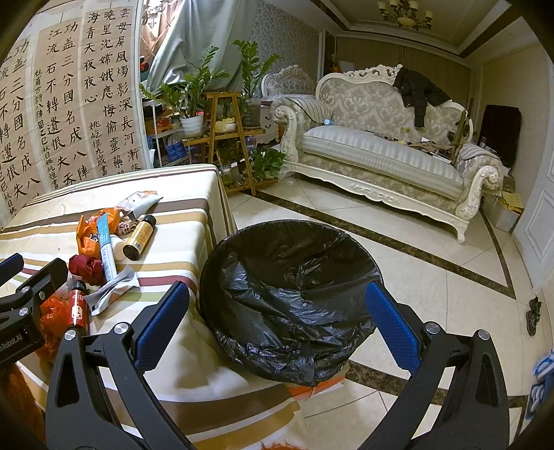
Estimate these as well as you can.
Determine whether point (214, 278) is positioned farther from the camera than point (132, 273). yes
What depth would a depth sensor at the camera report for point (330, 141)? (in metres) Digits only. 1.407
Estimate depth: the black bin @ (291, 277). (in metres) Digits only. 0.425
